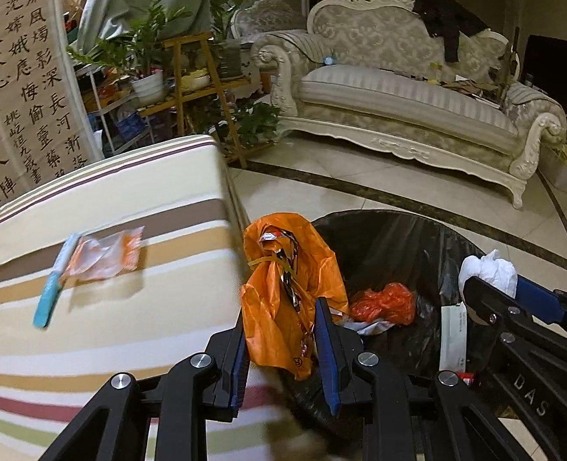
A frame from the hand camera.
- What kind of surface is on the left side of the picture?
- It is a table with a shiny striped covering.
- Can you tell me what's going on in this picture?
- A black gripper is holding a crumpled orange wrapper by a bin lined with a black bag, with a striped table to the left and an ornate sofa in the background.
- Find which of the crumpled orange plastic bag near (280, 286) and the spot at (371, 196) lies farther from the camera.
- The spot at (371, 196) sits farther back.
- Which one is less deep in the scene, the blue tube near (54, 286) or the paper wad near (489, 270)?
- Pretty sure it's the paper wad.
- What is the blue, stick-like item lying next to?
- A crumpled, clear pinkish wrapper
